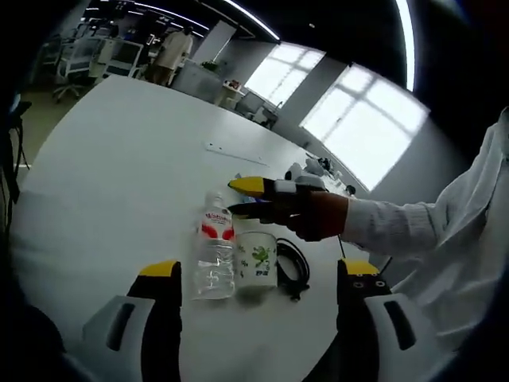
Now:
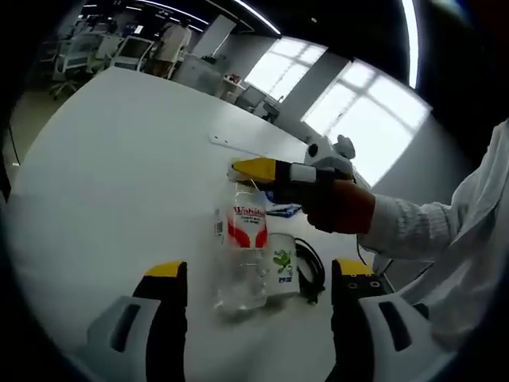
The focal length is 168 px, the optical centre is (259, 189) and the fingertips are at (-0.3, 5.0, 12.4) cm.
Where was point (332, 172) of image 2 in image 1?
[308, 186]
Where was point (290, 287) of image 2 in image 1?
[267, 280]
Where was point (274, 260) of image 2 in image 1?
[253, 255]
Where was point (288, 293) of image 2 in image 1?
[264, 286]
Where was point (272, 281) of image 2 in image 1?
[249, 274]
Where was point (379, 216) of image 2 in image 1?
[356, 216]
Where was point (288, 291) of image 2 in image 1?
[264, 284]
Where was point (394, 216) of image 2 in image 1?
[371, 217]
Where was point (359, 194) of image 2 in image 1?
[331, 201]
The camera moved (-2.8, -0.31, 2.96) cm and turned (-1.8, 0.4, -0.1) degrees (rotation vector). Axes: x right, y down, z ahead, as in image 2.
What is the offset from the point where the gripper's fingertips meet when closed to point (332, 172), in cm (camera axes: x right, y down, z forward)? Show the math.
In image 1: (308, 186)
Lens distortion: too large to triangulate
Estimated depth ≈ 21.2 cm
Right of the camera ≈ 9.9 cm
Down from the camera ≈ -2.4 cm
Offset = (right, down, depth) - fingertips = (9.9, -2.4, 21.2) - (-0.3, 5.0, 12.4) = (10.2, -7.4, 8.8) cm
Would the fingertips close on that exact spot? no
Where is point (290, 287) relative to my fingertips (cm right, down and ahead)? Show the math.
In image 1: (267, 280)
Lens distortion: too large to triangulate
Estimated depth ≈ 16.9 cm
Right of the camera ≈ 3.6 cm
Down from the camera ≈ 11.4 cm
Offset = (right, down, depth) - fingertips = (3.6, 11.4, 16.9) - (-0.3, 5.0, 12.4) = (3.9, 6.4, 4.5) cm
Would the fingertips close on that exact spot? no
